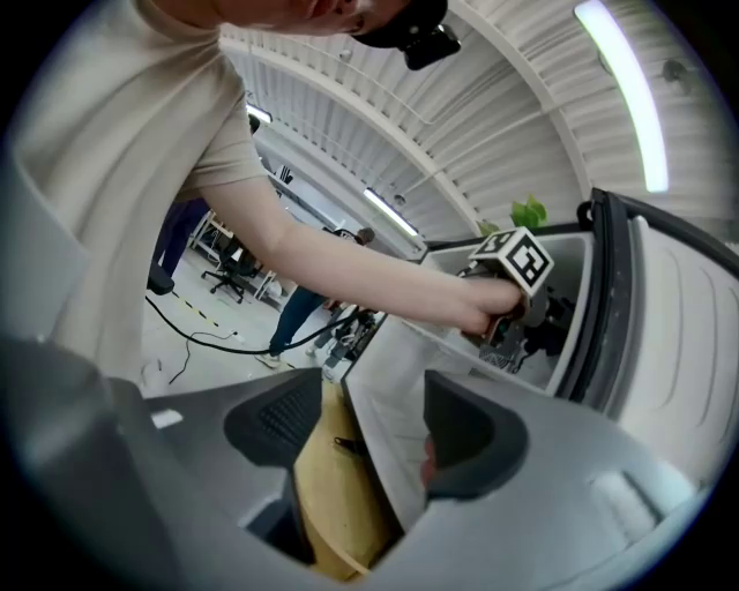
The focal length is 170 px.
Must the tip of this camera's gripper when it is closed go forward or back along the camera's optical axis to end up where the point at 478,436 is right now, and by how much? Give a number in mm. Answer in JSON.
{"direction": "back", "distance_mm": 63}

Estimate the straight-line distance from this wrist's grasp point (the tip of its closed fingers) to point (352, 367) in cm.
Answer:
36.0

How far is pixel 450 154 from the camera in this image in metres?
1.612

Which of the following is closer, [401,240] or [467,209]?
[467,209]

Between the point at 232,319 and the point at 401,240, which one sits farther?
the point at 401,240

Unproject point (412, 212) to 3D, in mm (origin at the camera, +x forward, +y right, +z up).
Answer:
(3039, 778, 1392)

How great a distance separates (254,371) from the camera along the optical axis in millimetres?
1215

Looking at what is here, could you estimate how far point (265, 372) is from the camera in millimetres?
1299

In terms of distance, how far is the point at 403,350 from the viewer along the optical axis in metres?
0.465

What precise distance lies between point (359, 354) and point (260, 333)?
73.17 inches

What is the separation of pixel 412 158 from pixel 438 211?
1050 mm

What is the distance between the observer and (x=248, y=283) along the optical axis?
2.506 meters

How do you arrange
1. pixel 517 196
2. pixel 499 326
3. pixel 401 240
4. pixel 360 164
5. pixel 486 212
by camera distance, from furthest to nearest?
pixel 401 240
pixel 360 164
pixel 486 212
pixel 517 196
pixel 499 326

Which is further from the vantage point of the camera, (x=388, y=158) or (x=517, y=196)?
(x=388, y=158)

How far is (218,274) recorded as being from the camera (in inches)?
79.55

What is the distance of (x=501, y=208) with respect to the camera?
1.850 metres

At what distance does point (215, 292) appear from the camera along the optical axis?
1.722m

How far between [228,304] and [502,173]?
351.6 cm

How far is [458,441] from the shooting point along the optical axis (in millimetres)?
53

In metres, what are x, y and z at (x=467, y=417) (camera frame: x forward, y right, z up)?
(0.051, 0.036, -0.049)

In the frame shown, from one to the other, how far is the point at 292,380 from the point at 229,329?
1928mm

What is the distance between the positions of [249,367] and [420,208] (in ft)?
10.459

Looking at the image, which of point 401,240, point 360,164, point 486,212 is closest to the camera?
point 486,212

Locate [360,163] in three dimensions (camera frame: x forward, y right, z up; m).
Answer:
(2.591, -0.171, 2.120)

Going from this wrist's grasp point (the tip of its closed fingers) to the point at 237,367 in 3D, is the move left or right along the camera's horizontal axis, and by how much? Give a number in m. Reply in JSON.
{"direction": "left", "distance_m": 1.036}

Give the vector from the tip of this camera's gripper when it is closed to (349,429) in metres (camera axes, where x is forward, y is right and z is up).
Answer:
(0.169, -0.034, -0.217)

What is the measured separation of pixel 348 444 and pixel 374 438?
4.6 centimetres
